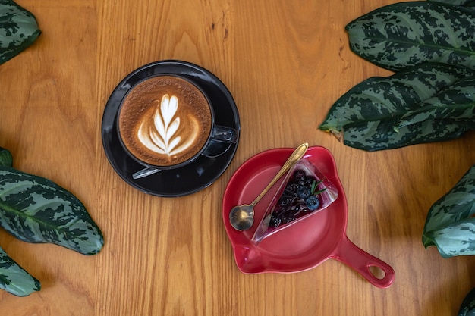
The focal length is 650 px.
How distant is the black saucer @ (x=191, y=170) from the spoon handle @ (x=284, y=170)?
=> around 4 inches
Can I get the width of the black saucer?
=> around 6 inches
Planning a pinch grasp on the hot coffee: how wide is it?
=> around 4 inches
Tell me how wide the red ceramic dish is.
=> around 6 inches
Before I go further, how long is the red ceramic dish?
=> around 8 inches
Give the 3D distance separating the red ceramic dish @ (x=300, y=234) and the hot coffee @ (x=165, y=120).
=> around 8 inches
